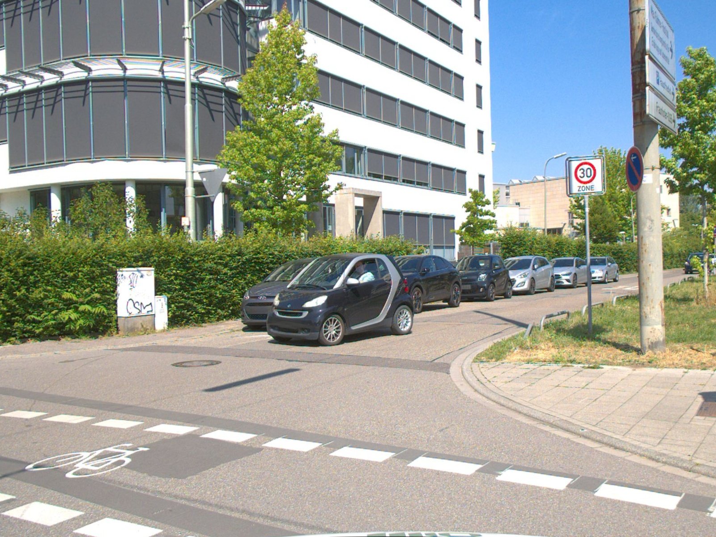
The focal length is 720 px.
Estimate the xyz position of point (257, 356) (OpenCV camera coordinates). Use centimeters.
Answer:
(-148, 124, 1071)

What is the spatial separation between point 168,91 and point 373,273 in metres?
13.0

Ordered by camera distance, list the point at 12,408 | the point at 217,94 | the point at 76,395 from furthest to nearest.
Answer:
the point at 217,94 → the point at 76,395 → the point at 12,408

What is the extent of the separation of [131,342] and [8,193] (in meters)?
16.5

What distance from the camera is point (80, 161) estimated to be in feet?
79.3

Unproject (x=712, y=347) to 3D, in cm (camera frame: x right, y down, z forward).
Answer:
(464, 98, 929)

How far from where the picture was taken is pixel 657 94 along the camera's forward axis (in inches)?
367

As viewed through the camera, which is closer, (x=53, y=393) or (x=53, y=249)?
(x=53, y=393)

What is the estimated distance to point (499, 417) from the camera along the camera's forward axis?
643 cm

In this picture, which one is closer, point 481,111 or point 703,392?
point 703,392

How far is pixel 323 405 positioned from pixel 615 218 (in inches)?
2430

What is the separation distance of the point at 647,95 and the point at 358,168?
29.6 m

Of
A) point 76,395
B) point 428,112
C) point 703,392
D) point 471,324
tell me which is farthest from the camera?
point 428,112

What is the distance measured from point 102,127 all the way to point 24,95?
3260mm

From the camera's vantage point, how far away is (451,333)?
12.8m

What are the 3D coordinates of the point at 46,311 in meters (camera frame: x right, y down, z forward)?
(-6.23, 0.83, 14.73)

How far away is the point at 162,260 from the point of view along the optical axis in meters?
16.5

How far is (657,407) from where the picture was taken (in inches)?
256

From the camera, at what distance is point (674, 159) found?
17.5m

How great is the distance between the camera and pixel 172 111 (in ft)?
77.2

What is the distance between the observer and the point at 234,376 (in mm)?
8982

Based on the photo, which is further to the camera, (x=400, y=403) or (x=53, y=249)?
(x=53, y=249)

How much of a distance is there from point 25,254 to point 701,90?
16.0m
